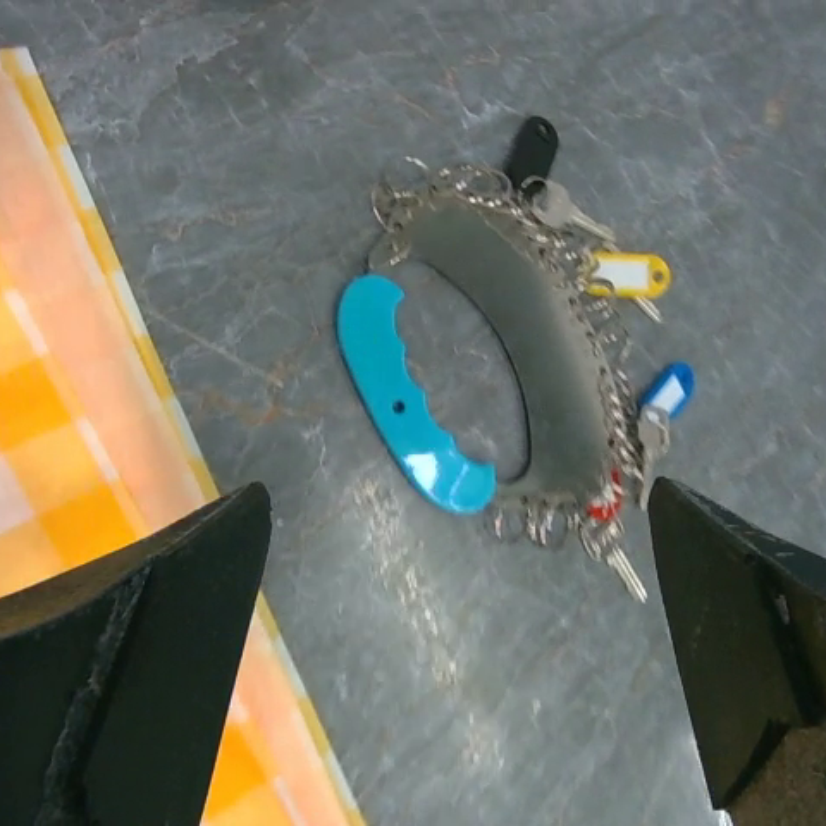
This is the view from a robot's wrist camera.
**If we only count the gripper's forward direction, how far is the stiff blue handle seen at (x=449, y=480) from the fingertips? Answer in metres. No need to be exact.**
The gripper's remaining advance to be level with the stiff blue handle seen at (x=449, y=480) is 0.09 m.

